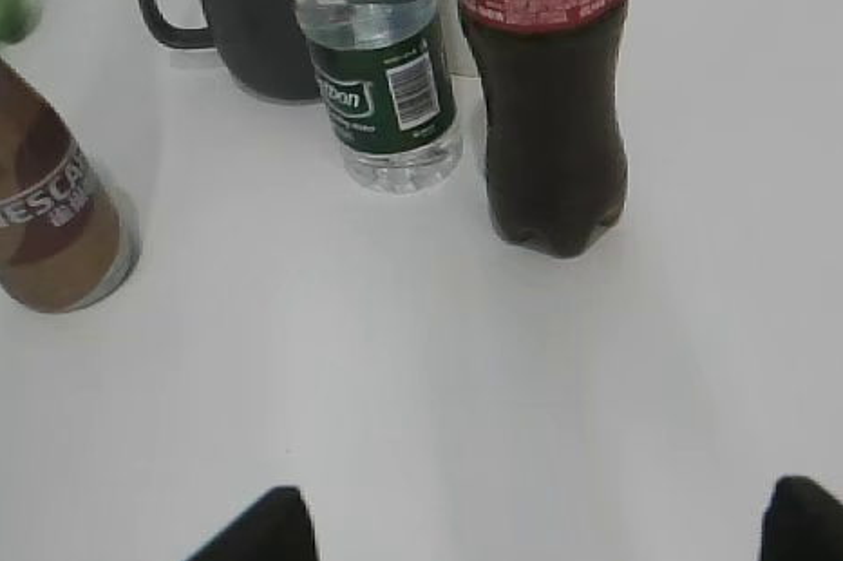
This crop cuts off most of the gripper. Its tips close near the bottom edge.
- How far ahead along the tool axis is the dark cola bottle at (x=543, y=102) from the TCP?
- About 21.3cm
